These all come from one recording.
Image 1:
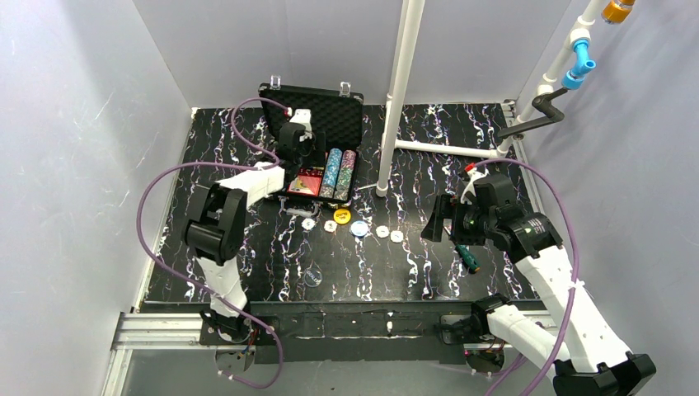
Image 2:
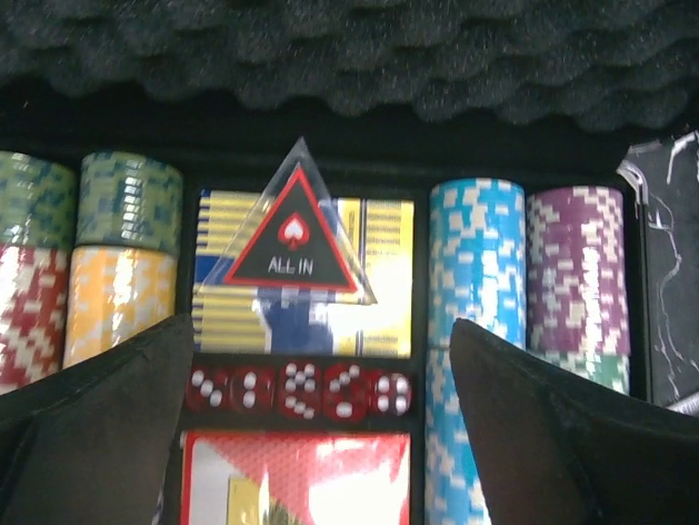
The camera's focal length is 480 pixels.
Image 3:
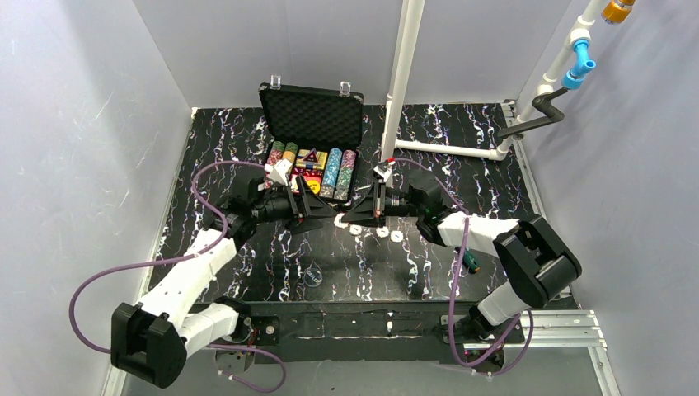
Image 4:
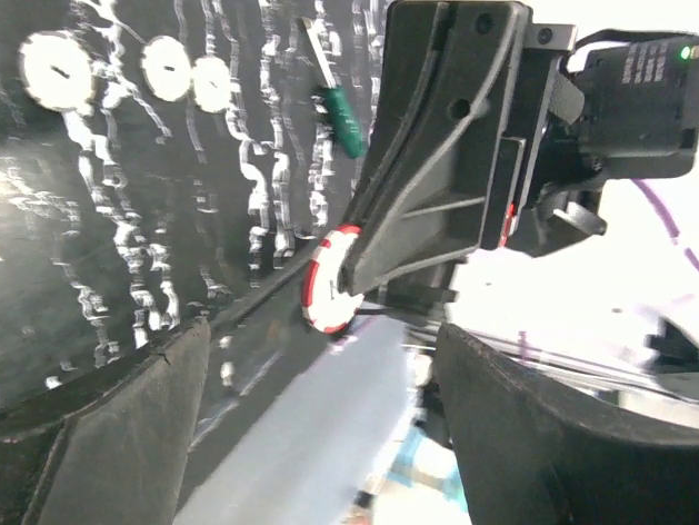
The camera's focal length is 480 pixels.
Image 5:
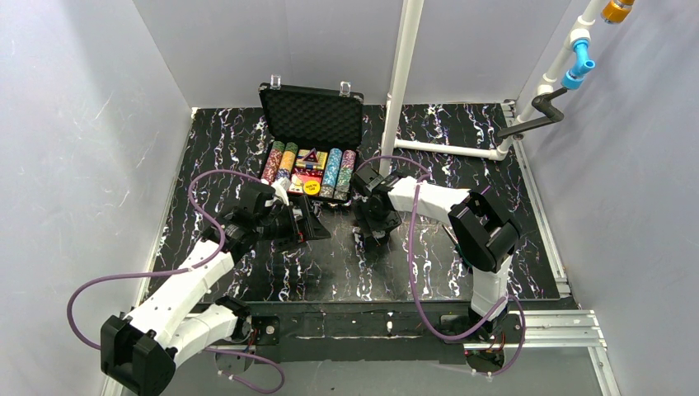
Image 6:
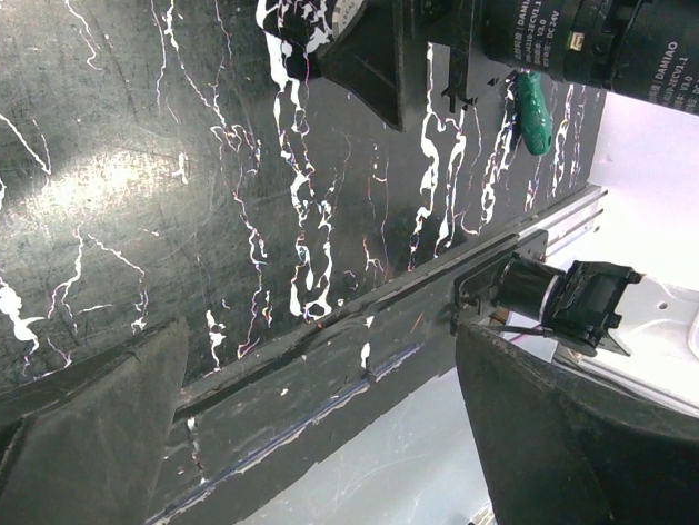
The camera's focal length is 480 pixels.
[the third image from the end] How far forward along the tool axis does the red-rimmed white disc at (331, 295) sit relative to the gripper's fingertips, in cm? 2.0 centimeters
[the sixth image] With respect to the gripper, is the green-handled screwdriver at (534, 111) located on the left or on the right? right
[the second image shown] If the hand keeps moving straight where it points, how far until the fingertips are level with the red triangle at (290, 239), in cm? 4.6 centimeters
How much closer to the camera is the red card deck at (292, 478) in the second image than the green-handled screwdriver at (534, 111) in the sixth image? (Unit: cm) 26.8 centimeters
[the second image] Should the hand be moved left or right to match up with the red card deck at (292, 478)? left
